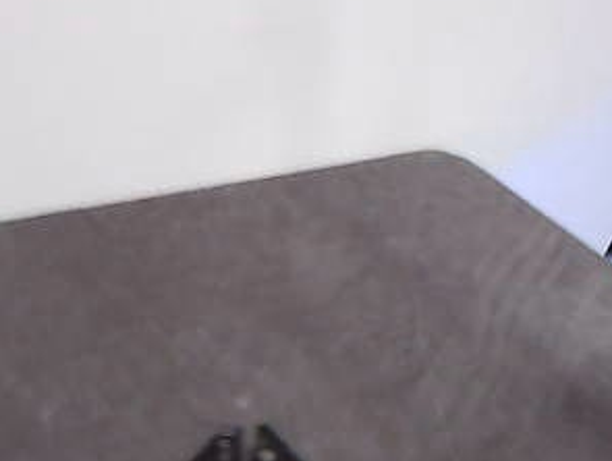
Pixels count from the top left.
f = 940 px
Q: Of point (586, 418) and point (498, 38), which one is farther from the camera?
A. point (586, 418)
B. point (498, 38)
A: B
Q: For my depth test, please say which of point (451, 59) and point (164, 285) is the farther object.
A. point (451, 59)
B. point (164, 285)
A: A
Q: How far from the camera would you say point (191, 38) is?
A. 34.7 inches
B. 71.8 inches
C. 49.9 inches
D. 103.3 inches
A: A
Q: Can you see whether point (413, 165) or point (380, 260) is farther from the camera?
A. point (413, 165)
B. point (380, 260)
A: A
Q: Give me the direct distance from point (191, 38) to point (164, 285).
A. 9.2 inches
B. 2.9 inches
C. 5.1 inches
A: A
